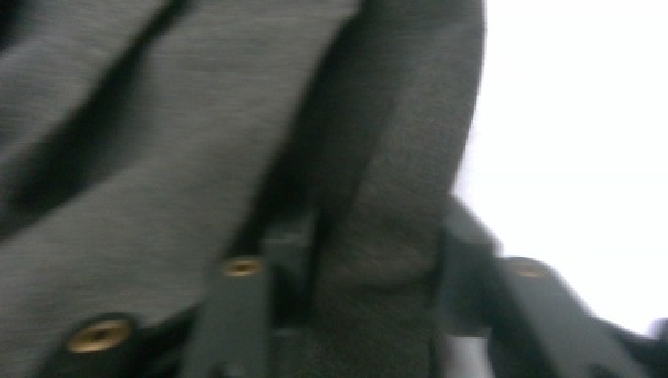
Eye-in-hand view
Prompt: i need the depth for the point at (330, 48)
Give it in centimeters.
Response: 12.7 centimeters.

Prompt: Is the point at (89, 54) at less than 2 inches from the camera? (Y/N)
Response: N.

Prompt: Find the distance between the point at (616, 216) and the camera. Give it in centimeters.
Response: About 12.3 centimeters.

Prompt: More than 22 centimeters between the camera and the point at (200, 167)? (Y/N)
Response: N.

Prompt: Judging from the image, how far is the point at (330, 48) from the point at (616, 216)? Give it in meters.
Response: Best guess: 0.121 meters.

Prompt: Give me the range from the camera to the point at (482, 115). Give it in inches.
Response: Its depth is about 4.8 inches.

